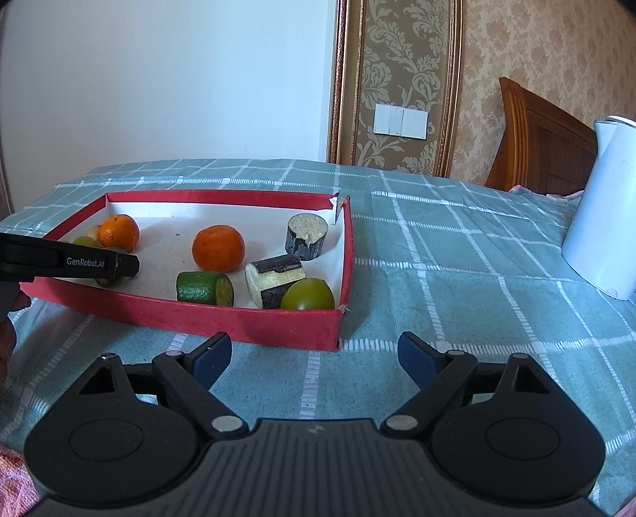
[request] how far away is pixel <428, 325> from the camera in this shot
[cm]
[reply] 20.9 centimeters
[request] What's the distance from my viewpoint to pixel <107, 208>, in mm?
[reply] 329 millimeters
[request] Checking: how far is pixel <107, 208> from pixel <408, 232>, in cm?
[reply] 39.5 centimeters
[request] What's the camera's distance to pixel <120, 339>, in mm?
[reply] 173 millimeters
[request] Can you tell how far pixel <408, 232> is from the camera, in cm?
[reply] 34.2 centimeters
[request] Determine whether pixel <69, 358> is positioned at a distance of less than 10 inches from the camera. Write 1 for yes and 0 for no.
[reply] 1
